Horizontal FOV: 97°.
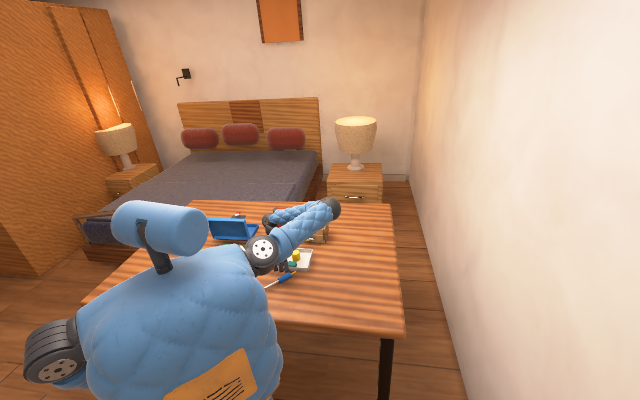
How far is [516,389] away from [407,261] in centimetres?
145.5

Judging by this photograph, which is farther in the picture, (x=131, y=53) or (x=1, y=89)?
(x=131, y=53)

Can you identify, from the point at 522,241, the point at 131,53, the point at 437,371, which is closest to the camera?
the point at 522,241

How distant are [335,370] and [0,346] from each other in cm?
234.1

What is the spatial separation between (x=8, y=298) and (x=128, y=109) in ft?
7.420

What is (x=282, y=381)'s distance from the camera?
166.6 cm

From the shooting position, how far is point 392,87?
11.056 feet

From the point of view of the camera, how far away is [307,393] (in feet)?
5.251

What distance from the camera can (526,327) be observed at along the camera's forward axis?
3.235ft

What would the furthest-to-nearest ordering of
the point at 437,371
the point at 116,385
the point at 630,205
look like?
1. the point at 437,371
2. the point at 630,205
3. the point at 116,385

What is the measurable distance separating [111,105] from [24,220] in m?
1.485

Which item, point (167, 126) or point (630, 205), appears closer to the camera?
point (630, 205)

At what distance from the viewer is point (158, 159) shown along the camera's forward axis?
13.380ft

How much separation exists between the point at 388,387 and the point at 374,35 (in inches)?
128.03

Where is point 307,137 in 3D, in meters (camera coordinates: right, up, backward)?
(-0.166, 0.830, -3.800)

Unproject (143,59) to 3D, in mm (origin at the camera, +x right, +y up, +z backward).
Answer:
(-2257, 1796, -3658)

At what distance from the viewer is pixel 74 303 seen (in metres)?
2.307

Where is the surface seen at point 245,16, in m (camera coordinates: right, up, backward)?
(-0.845, 2.082, -3.247)

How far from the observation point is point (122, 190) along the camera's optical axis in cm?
326.7

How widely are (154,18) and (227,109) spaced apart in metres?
1.275

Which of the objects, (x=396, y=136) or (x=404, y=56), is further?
(x=396, y=136)

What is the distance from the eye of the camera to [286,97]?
3.614 metres

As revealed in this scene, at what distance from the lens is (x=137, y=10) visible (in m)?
3.389
